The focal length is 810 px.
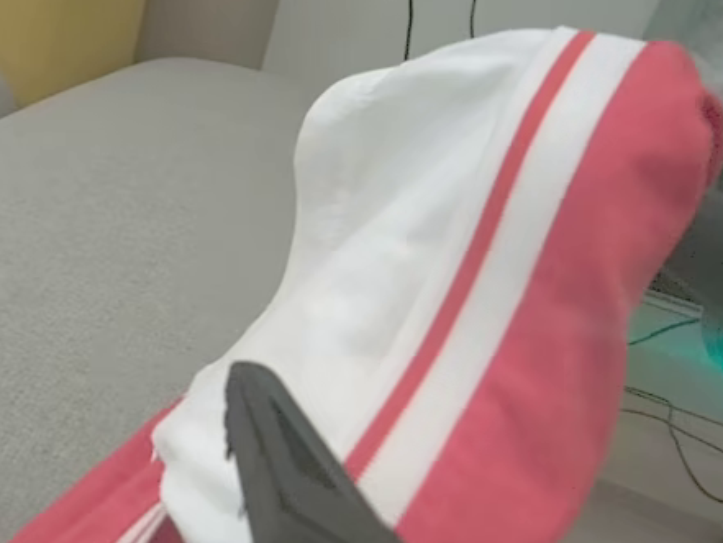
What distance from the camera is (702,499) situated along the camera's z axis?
129.6cm

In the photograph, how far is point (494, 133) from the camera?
0.169m

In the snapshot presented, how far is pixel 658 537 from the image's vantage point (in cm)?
117.7

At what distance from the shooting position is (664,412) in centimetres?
149.5

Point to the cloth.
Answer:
(486, 269)

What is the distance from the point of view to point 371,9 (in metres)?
1.530

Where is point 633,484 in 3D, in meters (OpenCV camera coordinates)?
(0.359, 0.295, 1.270)

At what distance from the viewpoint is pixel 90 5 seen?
1124 mm

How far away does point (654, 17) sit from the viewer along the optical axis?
147.7 cm

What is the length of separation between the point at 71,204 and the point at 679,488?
1002 millimetres

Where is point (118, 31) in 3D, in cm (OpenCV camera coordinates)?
(-37.0, -38.2, 122.8)

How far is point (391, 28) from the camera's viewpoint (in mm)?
1541
